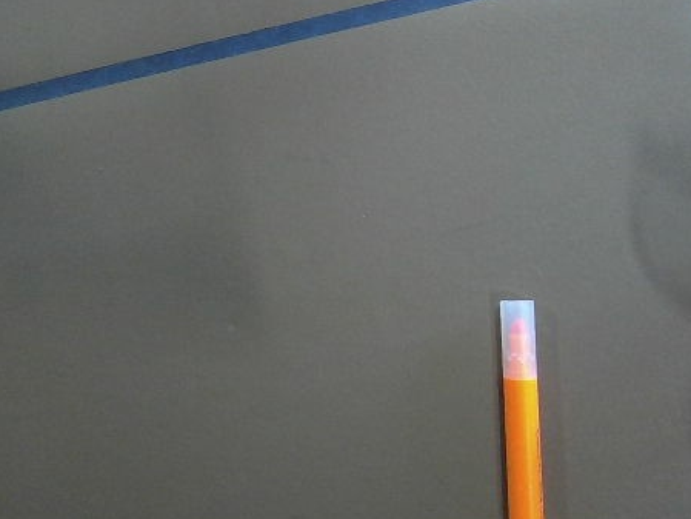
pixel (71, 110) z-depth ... 0.361 m
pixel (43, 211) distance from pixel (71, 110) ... 0.053 m
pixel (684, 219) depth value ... 0.336 m
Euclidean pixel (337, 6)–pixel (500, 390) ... 0.204 m
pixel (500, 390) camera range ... 0.339 m
